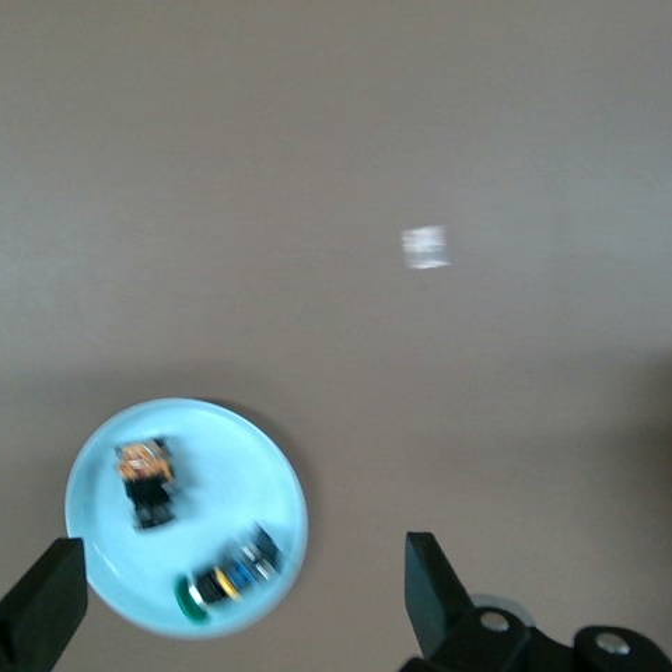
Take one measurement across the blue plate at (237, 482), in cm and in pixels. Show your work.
Real size: about 18.3 cm
Opposite edges: (140, 405), (236, 630)
Apparent size = sqrt((236 - 140)^2 + (630 - 405)^2) = 245 px
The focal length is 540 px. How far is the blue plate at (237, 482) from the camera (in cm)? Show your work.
Distance = focal length * real size / apparent size = 540 * 18.3 / 245 = 40.3 cm
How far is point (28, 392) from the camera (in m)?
0.445
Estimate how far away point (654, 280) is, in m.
0.400
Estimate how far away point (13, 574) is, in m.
0.458
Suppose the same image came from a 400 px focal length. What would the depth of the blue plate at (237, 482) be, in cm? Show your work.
Distance = focal length * real size / apparent size = 400 * 18.3 / 245 = 29.9 cm
